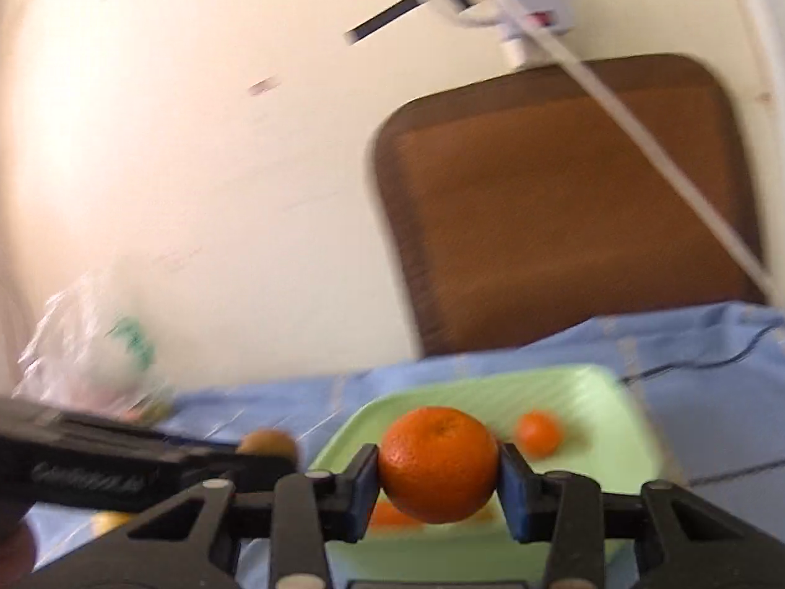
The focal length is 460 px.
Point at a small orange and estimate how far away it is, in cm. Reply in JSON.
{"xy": [438, 458], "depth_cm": 12.3}
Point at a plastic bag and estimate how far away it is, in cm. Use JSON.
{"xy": [86, 357], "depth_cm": 56.2}
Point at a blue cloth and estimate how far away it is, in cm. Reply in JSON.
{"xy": [761, 424], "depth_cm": 26.0}
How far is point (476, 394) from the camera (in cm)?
33.4
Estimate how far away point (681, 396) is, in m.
0.332
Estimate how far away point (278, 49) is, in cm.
44.7
